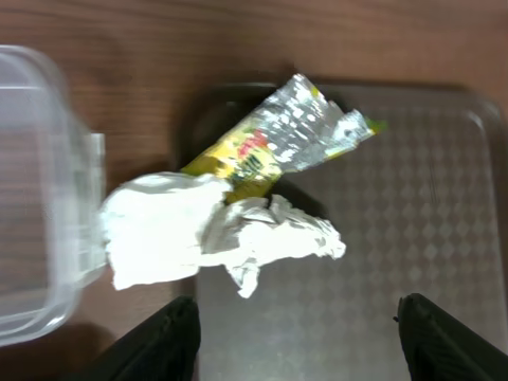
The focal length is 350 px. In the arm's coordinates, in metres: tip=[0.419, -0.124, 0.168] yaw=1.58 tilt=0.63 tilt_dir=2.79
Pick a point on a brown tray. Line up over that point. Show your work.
Brown tray: at (415, 195)
Where the gripper would land: (243, 267)
Error right in the image ≈ 0.154 m
Error up in the image ≈ 0.057 m
Image right, in the arm's axes = (cos(yaw), sin(yaw)) = (cos(1.58), sin(1.58)) = (-0.009, 1.000)
Image up, in the arm's axes = (-sin(yaw), cos(yaw)) = (-1.000, -0.009)
Move = error right × image right + error up × image up = 0.154 × (-0.009, 1.000) + 0.057 × (-1.000, -0.009) = (-0.058, 0.153) m
New position = tip + move = (0.419, -0.124) + (-0.058, 0.153) = (0.361, 0.029) m
Distance to move = √((-0.058)² + 0.153²) = 0.164 m
Already lined up (within 0.02 m)? 0.164 ≥ 0.02, so no
